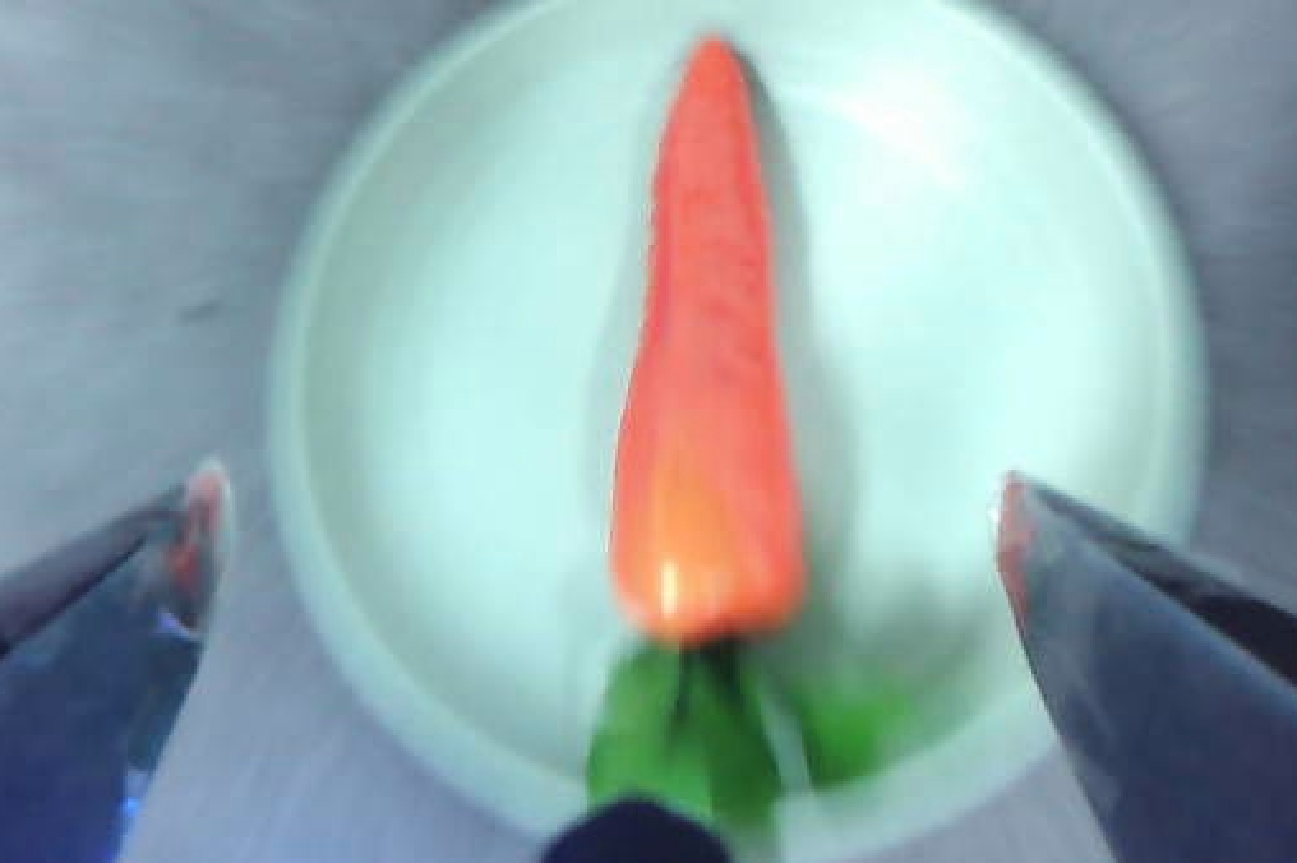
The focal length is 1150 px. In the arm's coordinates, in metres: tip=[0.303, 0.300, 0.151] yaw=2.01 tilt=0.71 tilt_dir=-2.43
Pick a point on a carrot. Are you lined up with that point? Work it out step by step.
Carrot: at (708, 565)
Where the gripper would land, going straight down: (724, 566)
Offset right in the image: about -0.003 m
Offset up in the image: about 0.000 m
Image right, in the arm's axes = (cos(yaw), sin(yaw)) = (cos(2.01), sin(2.01)) = (-0.425, 0.905)
Image up, in the arm's axes = (-sin(yaw), cos(yaw)) = (-0.905, -0.425)
Move = offset right * image right + offset up * image up = -0.003 * (-0.425, 0.905) + 0.000 * (-0.905, -0.425) = (0.001, -0.003) m
New position = tip + move = (0.303, 0.300) + (0.001, -0.003) = (0.304, 0.297) m
Distance to move = sqrt(0.001^2 + (-0.003)^2) = 0.003 m
Lined up (within 0.02 m)? 0.003 < 0.02, so yes
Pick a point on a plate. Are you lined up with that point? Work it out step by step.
Plate: at (986, 300)
Where the gripper would land, going straight down: (724, 566)
Offset right in the image: about 0.057 m
Offset up in the image: about 0.060 m
Image right, in the arm's axes = (cos(yaw), sin(yaw)) = (cos(2.01), sin(2.01)) = (-0.425, 0.905)
Image up, in the arm's axes = (-sin(yaw), cos(yaw)) = (-0.905, -0.425)
Move = offset right * image right + offset up * image up = 0.057 * (-0.425, 0.905) + 0.060 * (-0.905, -0.425) = (-0.079, 0.026) m
New position = tip + move = (0.303, 0.300) + (-0.079, 0.026) = (0.224, 0.326) m
Distance to move = sqrt((-0.079)^2 + 0.026^2) = 0.083 m
Lined up (within 0.02 m)? 0.083 >= 0.02, so no
